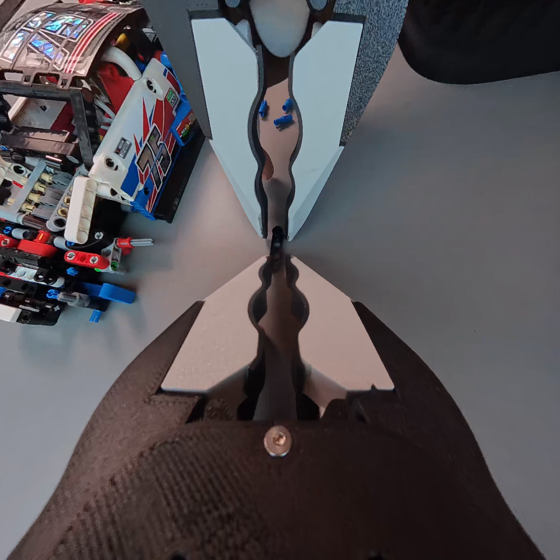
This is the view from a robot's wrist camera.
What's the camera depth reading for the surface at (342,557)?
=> 37 mm
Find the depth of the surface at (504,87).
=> 186 mm
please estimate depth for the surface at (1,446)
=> 140 mm
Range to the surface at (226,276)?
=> 161 mm
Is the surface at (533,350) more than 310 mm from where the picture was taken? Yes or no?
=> no
